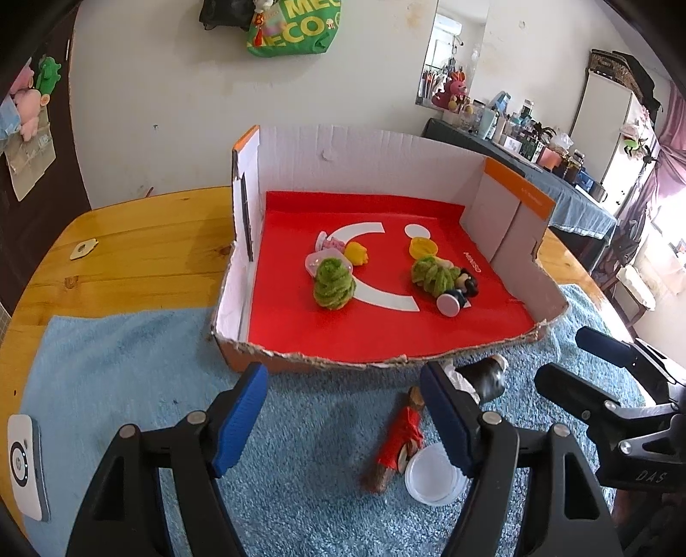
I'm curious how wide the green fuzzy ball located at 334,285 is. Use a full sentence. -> For the green fuzzy ball located at 334,285, the width is 1.2 inches.
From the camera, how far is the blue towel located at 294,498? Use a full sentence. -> Measured from the camera, the blue towel located at 294,498 is 4.5 inches away.
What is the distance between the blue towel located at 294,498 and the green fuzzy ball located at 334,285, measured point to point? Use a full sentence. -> The vector from the blue towel located at 294,498 to the green fuzzy ball located at 334,285 has a length of 5.6 inches.
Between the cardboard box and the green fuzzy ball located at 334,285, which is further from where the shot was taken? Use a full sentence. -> Looking at the green fuzzy ball located at 334,285 and the cardboard box, the one further back is the cardboard box.
